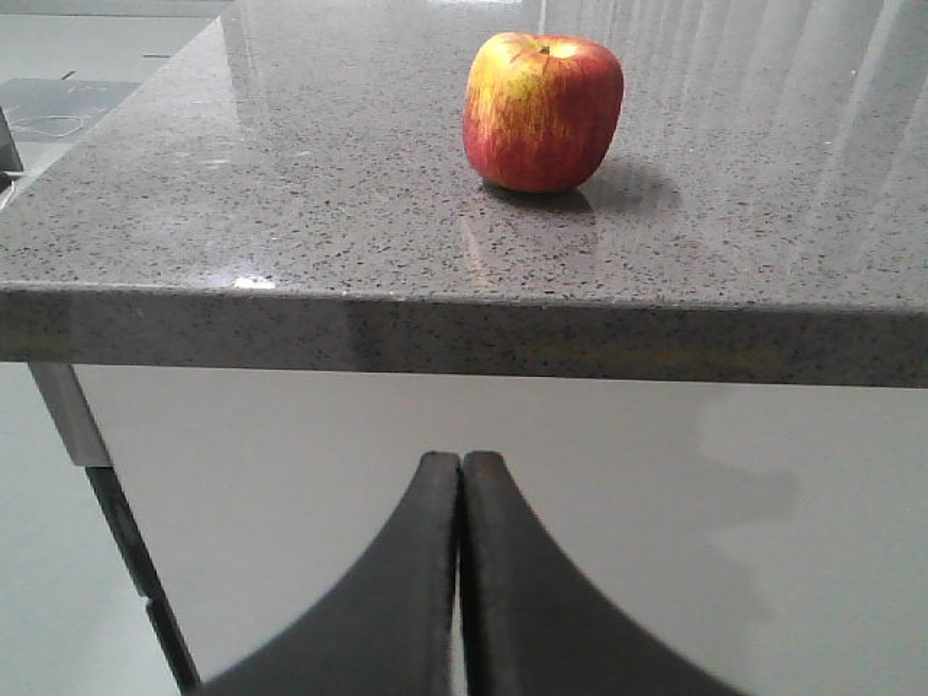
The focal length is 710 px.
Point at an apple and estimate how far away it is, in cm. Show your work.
Location: (543, 105)
Endpoints: (531, 192), (552, 35)
Span in pixels = sqrt((552 - 531)**2 + (192 - 35)**2) = 158 px
True span ~ 7.2 cm
Distance = focal length * true span / span in pixels = 710 * 7.2 / 158 = 32.4 cm
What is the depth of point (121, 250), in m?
0.293
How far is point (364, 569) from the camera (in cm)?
8.1
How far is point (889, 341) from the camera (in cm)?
27.7
